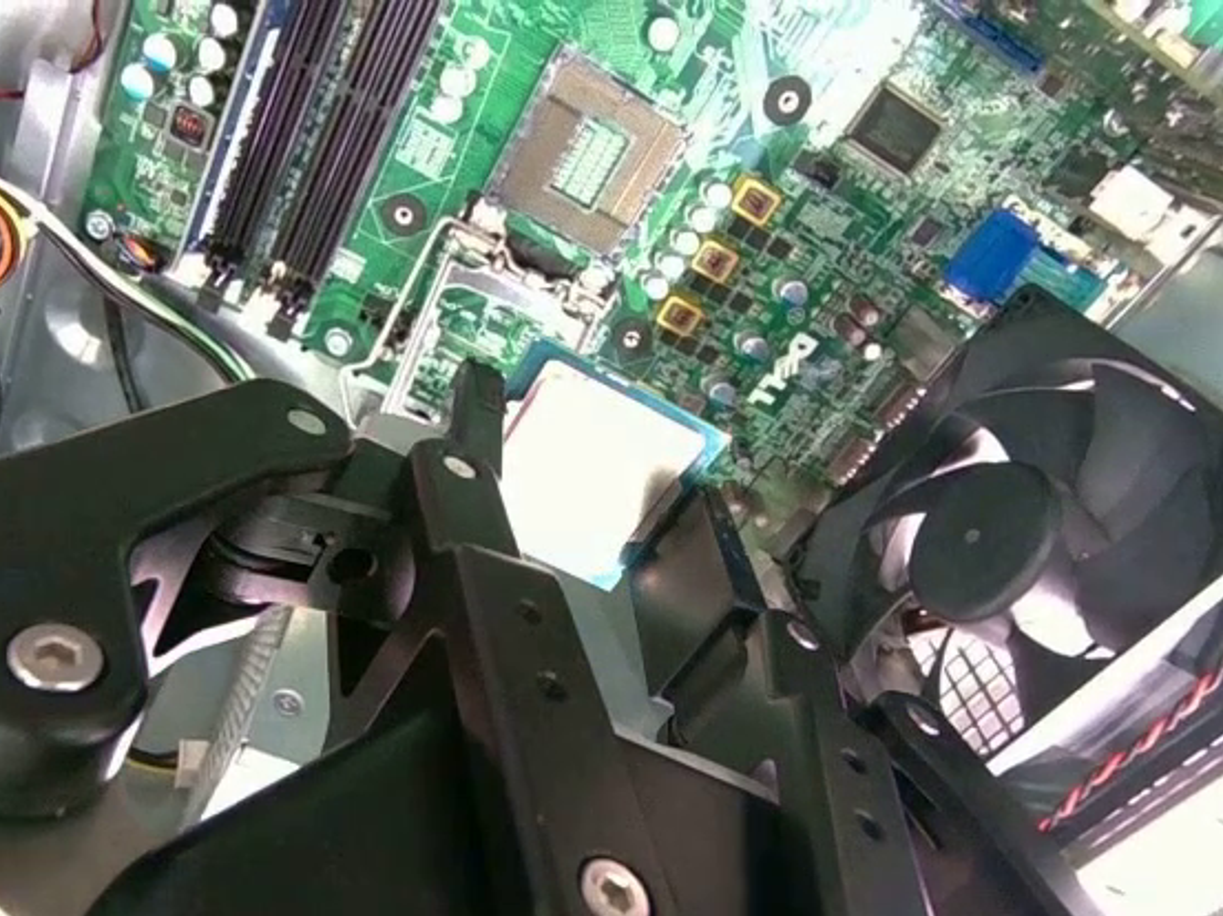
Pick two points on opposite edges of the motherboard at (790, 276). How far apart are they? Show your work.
Real size ≈ 24.9 cm
Endpoints: (169, 276), (1157, 276)
Apparent size = 1157 - 169 = 988 px
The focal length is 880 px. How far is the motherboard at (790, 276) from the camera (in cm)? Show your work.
Distance = focal length * real size / apparent size = 880 * 24.9 / 988 = 22.2 cm
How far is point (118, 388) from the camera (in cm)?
28.4
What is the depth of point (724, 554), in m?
0.13
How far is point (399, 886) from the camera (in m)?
0.06
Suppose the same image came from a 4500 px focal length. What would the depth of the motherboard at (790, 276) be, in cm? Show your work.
Distance = focal length * real size / apparent size = 4500 * 24.9 / 988 = 113.4 cm
